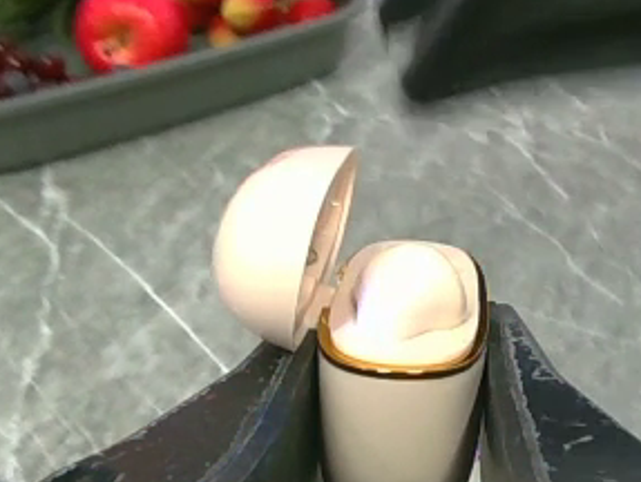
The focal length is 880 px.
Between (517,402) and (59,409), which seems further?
(59,409)

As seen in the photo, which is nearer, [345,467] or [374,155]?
[345,467]

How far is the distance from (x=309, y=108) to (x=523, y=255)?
0.213 m

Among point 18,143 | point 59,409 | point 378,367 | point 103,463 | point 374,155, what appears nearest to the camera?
point 103,463

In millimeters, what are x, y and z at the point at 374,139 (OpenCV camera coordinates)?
(41, -75, 646)

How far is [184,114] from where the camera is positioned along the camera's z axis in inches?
25.11

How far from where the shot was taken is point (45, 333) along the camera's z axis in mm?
495

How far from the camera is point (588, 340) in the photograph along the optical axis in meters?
0.501

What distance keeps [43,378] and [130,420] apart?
5.4 cm

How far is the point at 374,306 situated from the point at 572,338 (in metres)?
0.418

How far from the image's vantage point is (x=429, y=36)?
0.210 m

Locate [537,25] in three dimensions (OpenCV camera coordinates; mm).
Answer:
(53, -53, 207)

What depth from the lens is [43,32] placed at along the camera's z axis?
693 mm

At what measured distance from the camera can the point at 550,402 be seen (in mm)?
96

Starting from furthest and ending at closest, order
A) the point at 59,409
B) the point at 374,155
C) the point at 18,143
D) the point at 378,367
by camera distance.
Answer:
the point at 374,155, the point at 18,143, the point at 59,409, the point at 378,367

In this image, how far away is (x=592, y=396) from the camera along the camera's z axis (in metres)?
0.471

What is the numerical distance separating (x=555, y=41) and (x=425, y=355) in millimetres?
127

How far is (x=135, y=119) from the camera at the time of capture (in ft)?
1.999

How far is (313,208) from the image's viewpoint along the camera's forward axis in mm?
114

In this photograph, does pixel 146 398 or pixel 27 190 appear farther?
pixel 27 190

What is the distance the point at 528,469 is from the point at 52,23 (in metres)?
0.682

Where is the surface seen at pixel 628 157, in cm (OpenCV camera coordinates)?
(23.6, -6.4, 64.4)

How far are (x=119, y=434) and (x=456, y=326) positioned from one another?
1.190 ft
